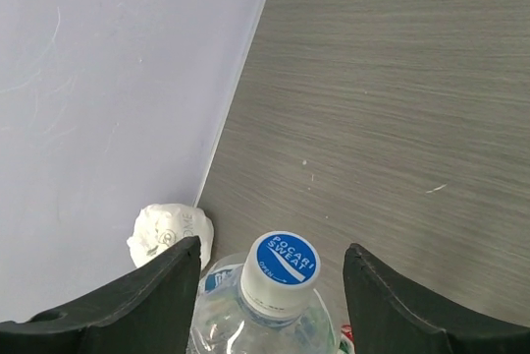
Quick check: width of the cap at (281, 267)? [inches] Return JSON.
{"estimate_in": 1}
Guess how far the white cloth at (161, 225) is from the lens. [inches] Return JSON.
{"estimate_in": 26}
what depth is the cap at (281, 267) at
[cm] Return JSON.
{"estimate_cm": 15}
